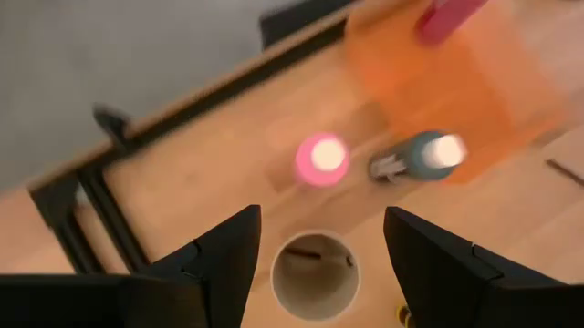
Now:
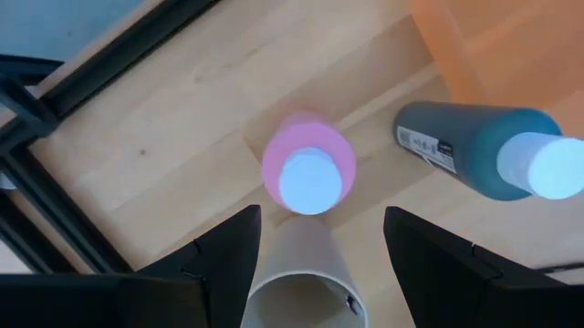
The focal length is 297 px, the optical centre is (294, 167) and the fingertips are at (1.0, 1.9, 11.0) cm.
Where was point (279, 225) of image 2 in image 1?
[287, 237]
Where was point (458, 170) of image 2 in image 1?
[407, 166]
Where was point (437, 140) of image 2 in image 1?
[395, 155]
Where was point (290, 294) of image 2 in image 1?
[298, 270]
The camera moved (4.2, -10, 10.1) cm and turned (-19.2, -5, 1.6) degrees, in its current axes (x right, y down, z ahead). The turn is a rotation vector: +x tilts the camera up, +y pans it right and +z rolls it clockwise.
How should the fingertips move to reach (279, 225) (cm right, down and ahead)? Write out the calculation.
Match in image 1: (287, 237)
Lens distortion: small
Without the rotation = (287, 237) rotated by (19.2, 5, -1.6) degrees = (314, 136)
Shift in y = 136 − 225 = -89 px
Pixels from centre = 136 − 167 = -31 px
Depth = (focal length × move down − pixels from centre × move ahead) ÷ shift = (297 × (-10) − (-31) × 10.1) ÷ (-89) = (-2970 − (-313.1)) ÷ (-89) = -2656.9 ÷ (-89) = 29.9 cm
Right of the camera = (x − centre x) × depth ÷ focal length = (279 − 294) × 29.9 ÷ 297 = -1.5 cm
Down from the camera = (y − centre y) × depth ÷ focal length = (225 − 167) × 29.9 ÷ 297 = 5.8 cm
From the fingertips = (right, down, depth) − fingertips = (-1.5, 5.8, 29.9) − (1.0, 1.9, 11.0) = (-2.5, 3.9, 18.9) cm
Would closing now pinch that exact spot? no
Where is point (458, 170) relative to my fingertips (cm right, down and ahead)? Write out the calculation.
Match in image 1: (407, 166)
Lens distortion: small
Without the rotation = (407, 166) rotated by (19.2, 5, -1.6) degrees = (445, 56)
Shift in y = 56 − 170 = -114 px
Pixels from centre = 56 − 167 = -111 px
Depth = (focal length × move down − pixels from centre × move ahead) ÷ shift = (297 × (-10) − (-111) × 10.1) ÷ (-114) = (-2970 − (-1121.1)) ÷ (-114) = -1848.9 ÷ (-114) = 16.2 cm
Right of the camera = (x − centre x) × depth ÷ focal length = (458 − 294) × 16.2 ÷ 297 = 8.9 cm
Down from the camera = (y − centre y) × depth ÷ focal length = (170 − 167) × 16.2 ÷ 297 = 0.2 cm
From the fingertips = (right, down, depth) − fingertips = (8.9, 0.2, 16.2) − (1.0, 1.9, 11.0) = (7.9, -1.7, 5.2) cm
Would closing now pinch that exact spot? no
